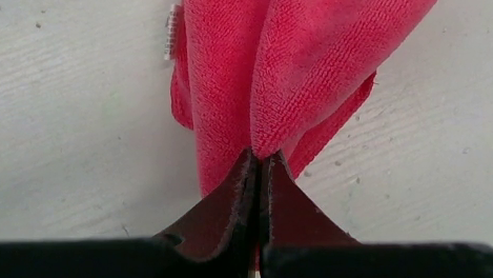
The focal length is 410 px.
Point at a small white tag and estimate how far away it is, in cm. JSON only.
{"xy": [173, 18], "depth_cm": 19.5}
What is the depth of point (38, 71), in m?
0.183
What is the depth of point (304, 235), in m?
0.075
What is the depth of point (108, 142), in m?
0.191
